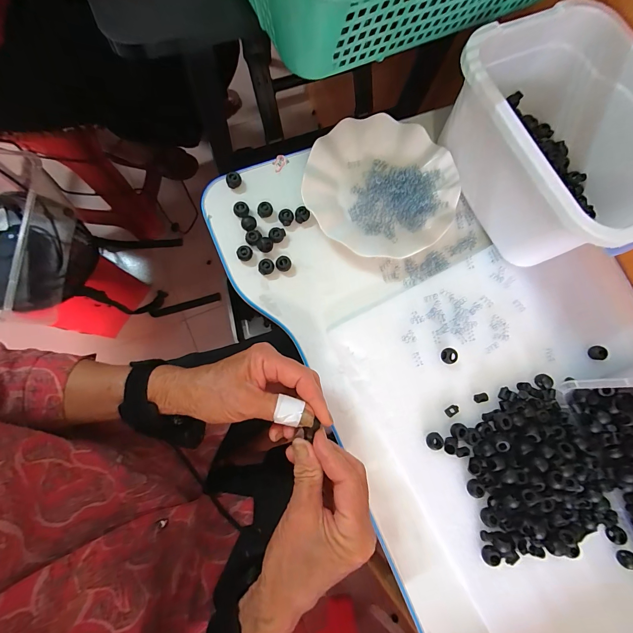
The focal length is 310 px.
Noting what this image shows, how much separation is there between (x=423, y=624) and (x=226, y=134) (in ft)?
4.465

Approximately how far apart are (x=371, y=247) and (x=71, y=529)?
0.383 meters

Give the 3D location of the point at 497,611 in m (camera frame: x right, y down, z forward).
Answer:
(0.191, 0.311, 0.326)

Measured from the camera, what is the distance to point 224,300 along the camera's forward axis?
1001 millimetres

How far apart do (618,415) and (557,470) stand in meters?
0.092

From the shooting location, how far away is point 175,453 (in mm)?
391

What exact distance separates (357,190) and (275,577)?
1.285ft

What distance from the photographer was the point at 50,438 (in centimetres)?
24.8

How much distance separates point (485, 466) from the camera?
33.4 centimetres

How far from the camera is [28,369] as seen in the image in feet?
0.916

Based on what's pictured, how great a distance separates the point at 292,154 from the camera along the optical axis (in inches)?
15.55

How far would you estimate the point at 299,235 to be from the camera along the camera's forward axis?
0.380 metres

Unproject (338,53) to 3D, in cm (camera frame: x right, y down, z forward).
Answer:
(1.9, -22.9, 27.0)

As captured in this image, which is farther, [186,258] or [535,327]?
[186,258]

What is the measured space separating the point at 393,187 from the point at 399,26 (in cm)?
14.9

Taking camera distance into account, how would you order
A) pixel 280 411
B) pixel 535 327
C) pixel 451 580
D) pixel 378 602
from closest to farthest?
pixel 280 411 → pixel 451 580 → pixel 535 327 → pixel 378 602

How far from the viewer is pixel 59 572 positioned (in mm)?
219

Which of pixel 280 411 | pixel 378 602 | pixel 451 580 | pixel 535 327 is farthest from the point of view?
pixel 378 602

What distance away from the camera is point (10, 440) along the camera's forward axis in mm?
217

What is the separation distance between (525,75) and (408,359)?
386mm

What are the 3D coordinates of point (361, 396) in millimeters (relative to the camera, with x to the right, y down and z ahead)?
(50, 90, 347)

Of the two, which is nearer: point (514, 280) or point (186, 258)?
point (514, 280)

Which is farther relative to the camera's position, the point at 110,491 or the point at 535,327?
the point at 535,327
